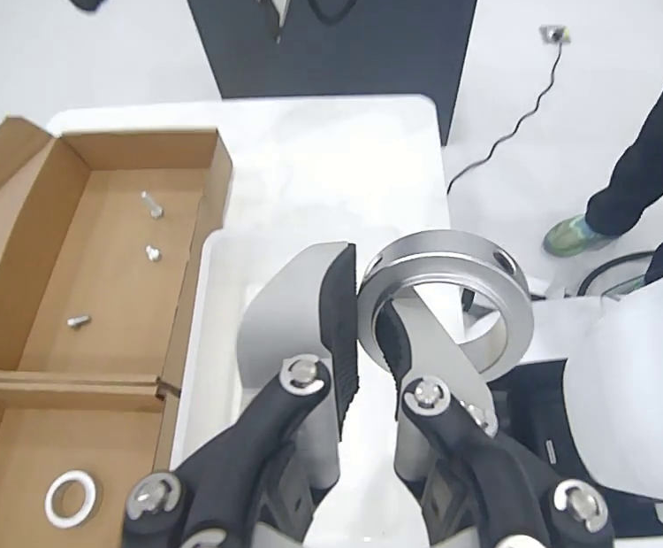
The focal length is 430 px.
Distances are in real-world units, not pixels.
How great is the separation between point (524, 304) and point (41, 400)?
487 millimetres

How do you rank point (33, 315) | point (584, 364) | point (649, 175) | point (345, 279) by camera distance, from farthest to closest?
point (649, 175) → point (33, 315) → point (584, 364) → point (345, 279)

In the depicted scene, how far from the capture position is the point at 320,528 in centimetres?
38.0

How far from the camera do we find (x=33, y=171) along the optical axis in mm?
558

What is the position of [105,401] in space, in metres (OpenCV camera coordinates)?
(-0.223, 0.126, 0.425)

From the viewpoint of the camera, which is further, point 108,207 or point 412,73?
point 412,73

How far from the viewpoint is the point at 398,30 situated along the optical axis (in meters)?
1.139

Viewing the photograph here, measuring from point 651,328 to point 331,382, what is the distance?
354 millimetres

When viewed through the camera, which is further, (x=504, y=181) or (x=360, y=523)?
(x=504, y=181)

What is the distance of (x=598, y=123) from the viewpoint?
1557 millimetres

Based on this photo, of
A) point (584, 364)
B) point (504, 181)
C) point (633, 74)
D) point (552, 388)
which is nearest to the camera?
point (584, 364)

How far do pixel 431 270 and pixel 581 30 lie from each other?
232.0 centimetres

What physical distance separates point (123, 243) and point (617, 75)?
2016 millimetres

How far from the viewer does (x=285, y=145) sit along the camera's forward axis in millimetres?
610

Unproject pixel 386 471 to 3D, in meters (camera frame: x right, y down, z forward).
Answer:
(0.053, 0.190, 0.397)

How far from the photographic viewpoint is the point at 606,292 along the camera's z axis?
1.198 meters

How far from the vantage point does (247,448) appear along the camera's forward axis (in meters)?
0.078

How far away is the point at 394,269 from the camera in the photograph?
0.117 m

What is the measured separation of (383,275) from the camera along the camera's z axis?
11.9 cm

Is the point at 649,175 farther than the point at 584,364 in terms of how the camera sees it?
Yes

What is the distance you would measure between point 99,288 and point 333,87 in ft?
3.414

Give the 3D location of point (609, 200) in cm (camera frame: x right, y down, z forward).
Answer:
(75.6, -20.1, 109.0)

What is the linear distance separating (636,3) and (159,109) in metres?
2.409
